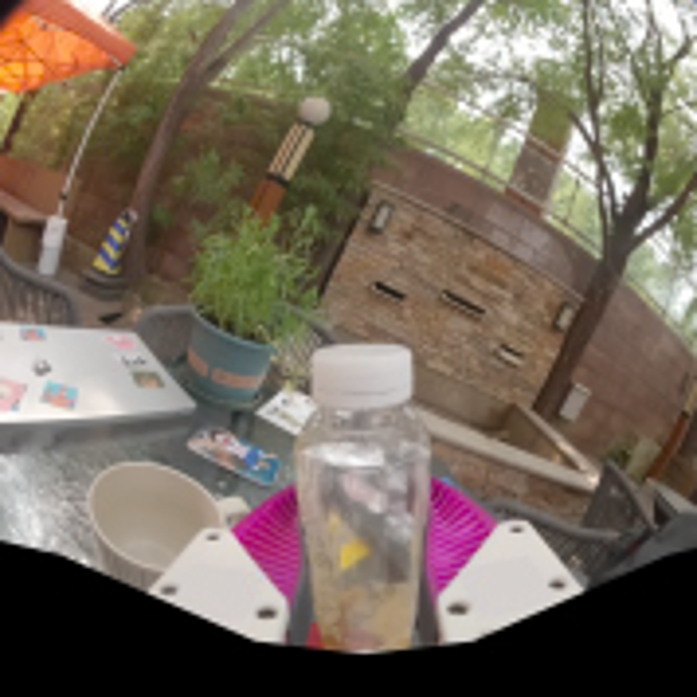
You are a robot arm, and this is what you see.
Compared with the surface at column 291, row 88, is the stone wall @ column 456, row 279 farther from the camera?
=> yep
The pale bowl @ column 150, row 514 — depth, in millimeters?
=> 192 mm
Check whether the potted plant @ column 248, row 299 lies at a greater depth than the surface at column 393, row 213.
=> nope
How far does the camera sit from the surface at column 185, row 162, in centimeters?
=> 232.4 cm
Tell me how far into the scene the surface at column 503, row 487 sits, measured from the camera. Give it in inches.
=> 64.3 in
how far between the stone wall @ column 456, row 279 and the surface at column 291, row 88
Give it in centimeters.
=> 215.0 cm
